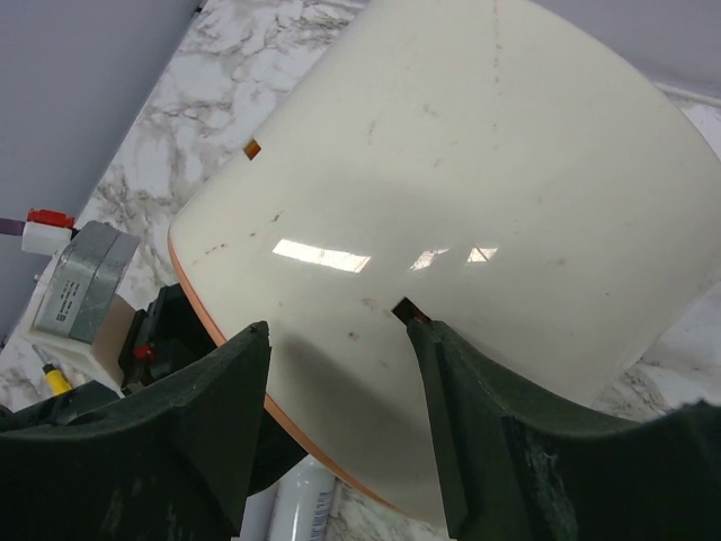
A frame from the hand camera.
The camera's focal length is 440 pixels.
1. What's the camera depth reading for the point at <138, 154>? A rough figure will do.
625 millimeters
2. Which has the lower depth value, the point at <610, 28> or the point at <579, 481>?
The point at <579, 481>
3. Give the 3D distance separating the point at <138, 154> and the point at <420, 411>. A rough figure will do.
623 millimeters
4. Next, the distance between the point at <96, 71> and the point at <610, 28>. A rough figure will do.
653 millimeters
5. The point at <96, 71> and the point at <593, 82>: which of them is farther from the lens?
The point at <96, 71>
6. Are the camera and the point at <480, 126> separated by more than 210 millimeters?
No
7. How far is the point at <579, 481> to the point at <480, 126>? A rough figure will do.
123 millimeters
